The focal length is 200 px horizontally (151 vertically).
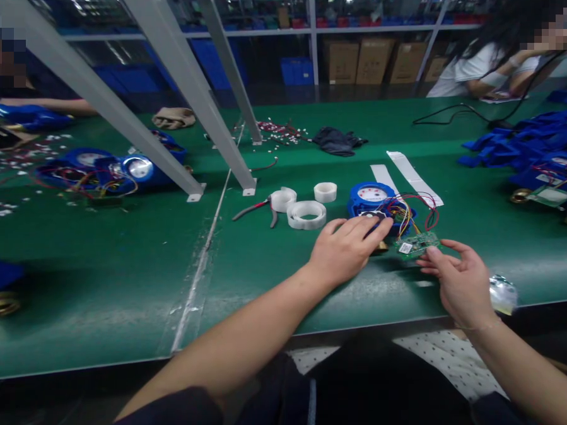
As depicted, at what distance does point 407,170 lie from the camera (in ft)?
1.699

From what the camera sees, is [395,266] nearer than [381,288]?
No

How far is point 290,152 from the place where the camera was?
2.216 feet

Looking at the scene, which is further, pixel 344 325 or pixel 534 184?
pixel 534 184

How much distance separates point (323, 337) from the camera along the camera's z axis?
0.394 m

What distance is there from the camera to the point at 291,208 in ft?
1.389

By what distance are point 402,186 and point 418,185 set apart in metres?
0.046

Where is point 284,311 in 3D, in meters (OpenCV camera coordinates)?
(0.003, 0.172, 0.257)

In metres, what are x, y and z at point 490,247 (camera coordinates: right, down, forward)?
(0.418, 0.094, 0.315)

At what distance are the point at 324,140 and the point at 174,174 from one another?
0.455 meters

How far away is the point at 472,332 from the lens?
20.7cm

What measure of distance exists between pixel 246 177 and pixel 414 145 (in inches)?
22.91

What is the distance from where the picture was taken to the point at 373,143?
64.9 cm

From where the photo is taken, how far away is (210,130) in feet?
1.303

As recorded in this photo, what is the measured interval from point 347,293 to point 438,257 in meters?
0.166

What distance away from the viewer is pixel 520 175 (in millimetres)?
355

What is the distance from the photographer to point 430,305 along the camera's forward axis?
11.32 inches

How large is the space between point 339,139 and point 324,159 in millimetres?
103

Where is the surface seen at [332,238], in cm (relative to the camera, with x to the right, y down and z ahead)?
(7.3, 5.0, 27.6)

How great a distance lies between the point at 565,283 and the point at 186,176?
810mm

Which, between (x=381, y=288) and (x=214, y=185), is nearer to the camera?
(x=381, y=288)
